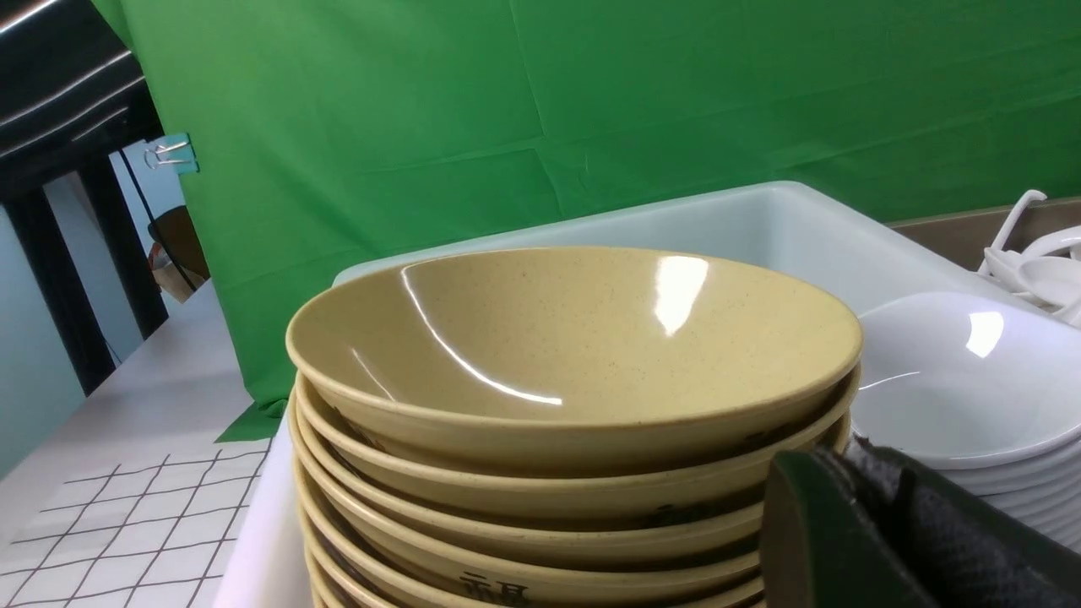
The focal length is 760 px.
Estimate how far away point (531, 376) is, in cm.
36.4
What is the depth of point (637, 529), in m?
0.220
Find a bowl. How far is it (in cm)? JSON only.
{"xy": [519, 361], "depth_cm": 36.8}
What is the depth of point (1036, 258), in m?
0.555
